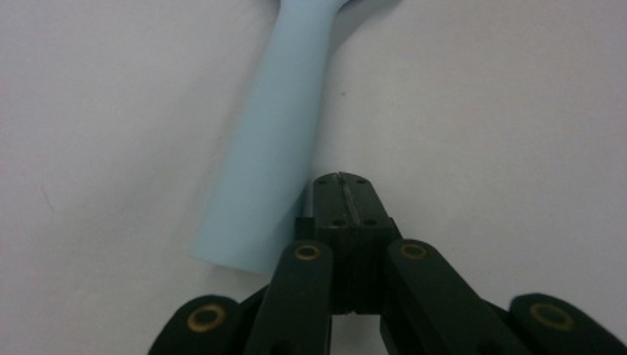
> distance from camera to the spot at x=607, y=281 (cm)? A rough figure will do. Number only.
11
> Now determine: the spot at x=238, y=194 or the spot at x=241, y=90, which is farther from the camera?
spot at x=241, y=90
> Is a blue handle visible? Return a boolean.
True
